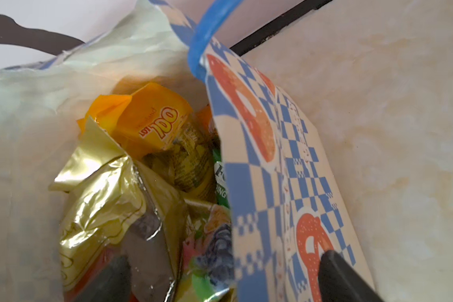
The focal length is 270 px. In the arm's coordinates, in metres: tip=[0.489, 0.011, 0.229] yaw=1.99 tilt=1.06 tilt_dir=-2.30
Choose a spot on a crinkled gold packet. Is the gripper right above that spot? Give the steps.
Crinkled gold packet: at (101, 202)
Spot straight below the gripper: (351, 256)
Error right in the picture ≈ -0.088 m
Error up in the picture ≈ 0.029 m
Picture right, in the arm's axes = (cos(yaw), sin(yaw)) = (cos(1.99), sin(1.99)) = (-0.407, 0.913)
Picture up, in the arm's axes = (-sin(yaw), cos(yaw)) = (-0.913, -0.407)
Move = error right * picture right + error up * picture up = -0.088 * (-0.407, 0.913) + 0.029 * (-0.913, -0.407) = (0.009, -0.092) m
New position = tip + move = (0.489, 0.011) + (0.009, -0.092) = (0.498, -0.081) m
Length of the move = sqrt(0.009^2 + (-0.092)^2) = 0.092 m
Lined up (within 0.02 m)? 0.092 >= 0.02, so no
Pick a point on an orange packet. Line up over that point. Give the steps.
Orange packet: at (150, 128)
Spot straight below the gripper: (351, 256)
Error right in the picture ≈ -0.103 m
Error up in the picture ≈ 0.091 m
Picture right, in the arm's axes = (cos(yaw), sin(yaw)) = (cos(1.99), sin(1.99)) = (-0.407, 0.913)
Picture up, in the arm's axes = (-sin(yaw), cos(yaw)) = (-0.913, -0.407)
Move = error right * picture right + error up * picture up = -0.103 * (-0.407, 0.913) + 0.091 * (-0.913, -0.407) = (-0.041, -0.131) m
New position = tip + move = (0.489, 0.011) + (-0.041, -0.131) = (0.448, -0.120) m
Length of the move = sqrt((-0.041)^2 + (-0.131)^2) = 0.137 m
Lined up to begin with (within 0.02 m)? 0.137 >= 0.02, so no
